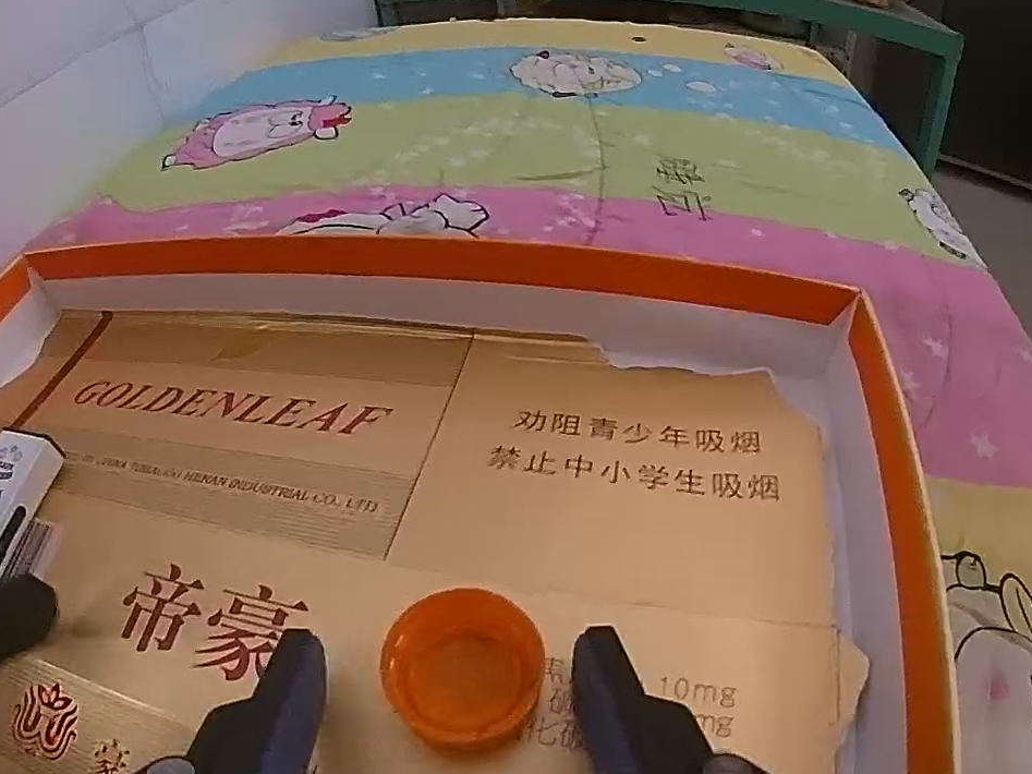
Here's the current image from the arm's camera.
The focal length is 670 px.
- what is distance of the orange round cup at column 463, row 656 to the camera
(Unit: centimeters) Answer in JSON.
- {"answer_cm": 12.8}
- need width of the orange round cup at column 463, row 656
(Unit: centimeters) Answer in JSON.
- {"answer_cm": 3.0}
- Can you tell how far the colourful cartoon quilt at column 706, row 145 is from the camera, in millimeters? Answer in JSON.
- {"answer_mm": 292}
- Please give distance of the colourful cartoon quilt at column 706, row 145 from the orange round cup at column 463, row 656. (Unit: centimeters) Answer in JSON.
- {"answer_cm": 28.8}
